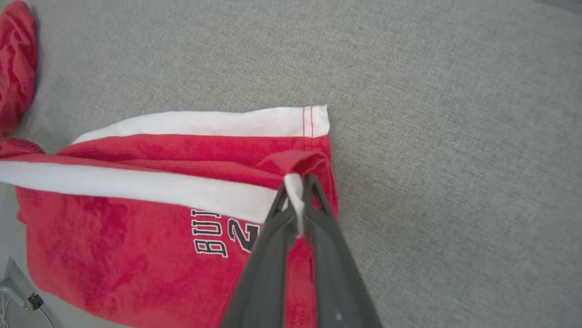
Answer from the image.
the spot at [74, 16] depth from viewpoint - 0.237 meters
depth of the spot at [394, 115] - 0.141 meters
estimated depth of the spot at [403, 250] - 0.132 meters
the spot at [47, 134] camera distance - 0.232 meters
